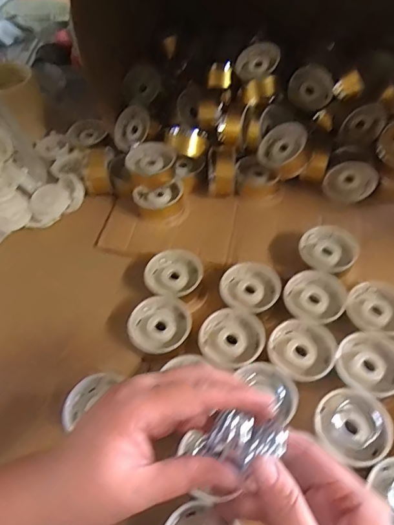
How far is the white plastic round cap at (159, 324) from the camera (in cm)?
46.0
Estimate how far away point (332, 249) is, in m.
0.492
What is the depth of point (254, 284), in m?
0.470
